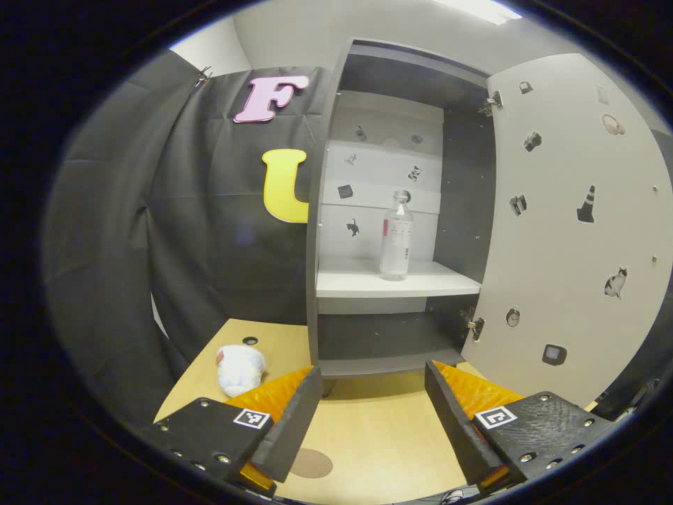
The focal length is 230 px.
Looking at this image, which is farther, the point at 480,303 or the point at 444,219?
the point at 444,219

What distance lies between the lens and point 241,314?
0.898 metres

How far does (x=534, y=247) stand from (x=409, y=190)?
1.517ft

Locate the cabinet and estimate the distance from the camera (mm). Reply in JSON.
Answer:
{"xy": [329, 210], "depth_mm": 678}

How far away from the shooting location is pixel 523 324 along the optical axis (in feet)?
0.919

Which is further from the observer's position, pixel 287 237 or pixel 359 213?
pixel 287 237

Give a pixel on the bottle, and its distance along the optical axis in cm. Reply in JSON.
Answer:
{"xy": [396, 236], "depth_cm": 46.6}

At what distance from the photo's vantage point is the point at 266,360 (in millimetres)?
647

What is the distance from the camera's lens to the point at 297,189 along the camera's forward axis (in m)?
0.817

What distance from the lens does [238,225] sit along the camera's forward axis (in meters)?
0.822

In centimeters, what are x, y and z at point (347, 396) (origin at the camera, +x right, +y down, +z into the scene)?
(1.1, 45.0, 50.0)

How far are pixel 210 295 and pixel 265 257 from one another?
0.337 meters

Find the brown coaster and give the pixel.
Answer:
[310,463]

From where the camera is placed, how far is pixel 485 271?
41.8cm

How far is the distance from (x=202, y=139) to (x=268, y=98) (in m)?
0.355

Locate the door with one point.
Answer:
[578, 231]

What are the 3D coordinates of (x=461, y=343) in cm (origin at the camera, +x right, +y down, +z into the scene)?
(32.6, 28.0, 48.6)

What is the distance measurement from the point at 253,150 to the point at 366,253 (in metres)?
0.660

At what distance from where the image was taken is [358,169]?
655mm

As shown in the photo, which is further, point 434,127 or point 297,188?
point 297,188

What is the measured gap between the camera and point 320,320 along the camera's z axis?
68.1 centimetres
